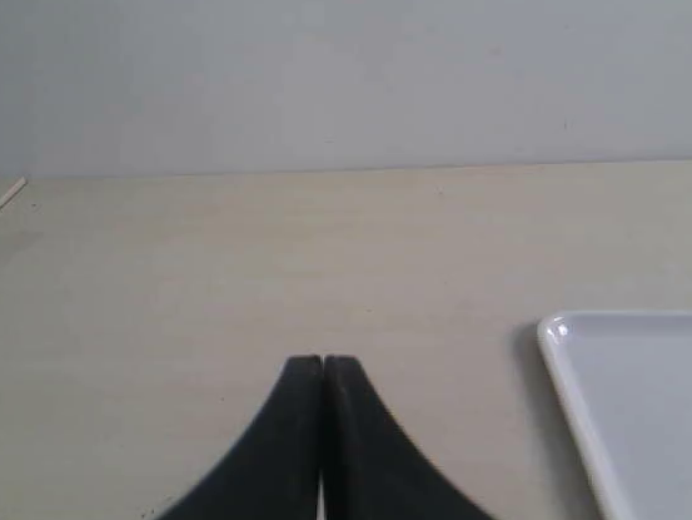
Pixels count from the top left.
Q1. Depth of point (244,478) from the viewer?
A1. 0.076 m

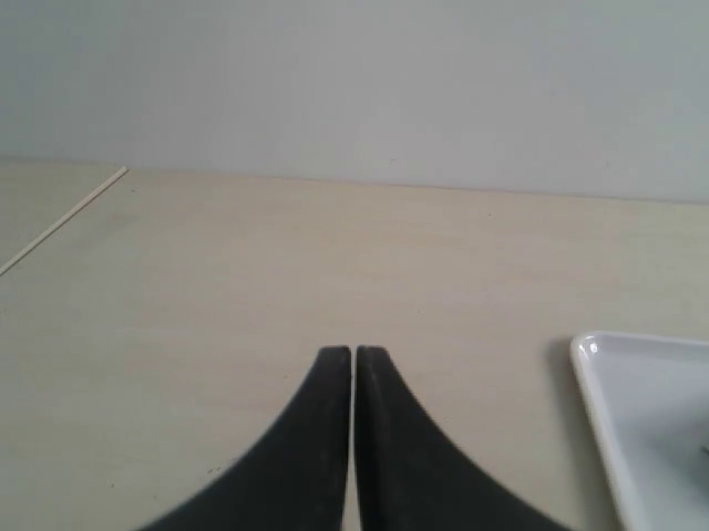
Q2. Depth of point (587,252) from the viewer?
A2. 0.547 m

